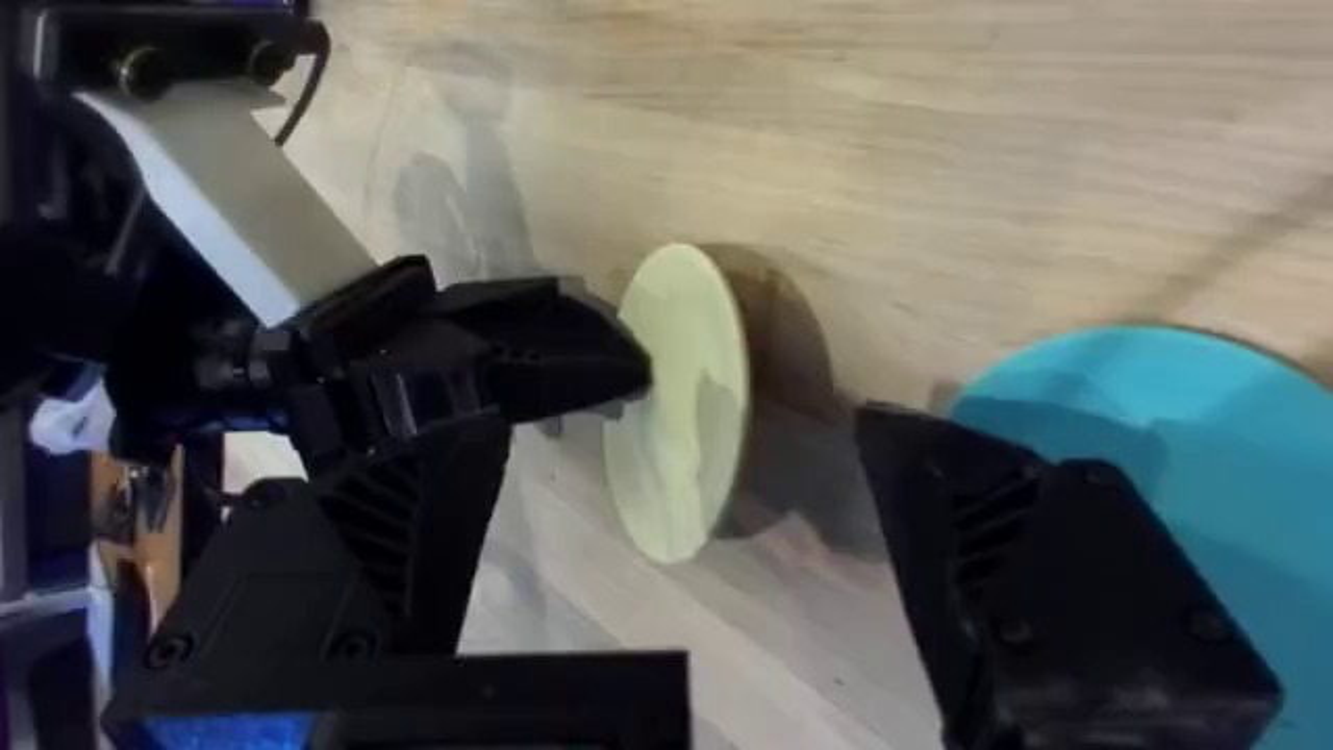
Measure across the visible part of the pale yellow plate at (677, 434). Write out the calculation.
True size ≈ 11.3 cm
Opposite edges: (660, 559), (698, 251)
Size in pixels = sqrt((698 - 660)^2 + (559 - 251)^2) = 310 px
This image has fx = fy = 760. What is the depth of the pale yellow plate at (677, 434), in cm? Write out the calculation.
Distance = focal length * true size / size in pixels = 760 * 11.3 / 310 = 27.7 cm
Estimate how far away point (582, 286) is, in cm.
34.3
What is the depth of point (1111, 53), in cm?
19.3
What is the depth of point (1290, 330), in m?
0.171
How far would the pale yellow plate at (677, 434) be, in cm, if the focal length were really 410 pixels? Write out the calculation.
Distance = focal length * true size / size in pixels = 410 * 11.3 / 310 = 14.9 cm
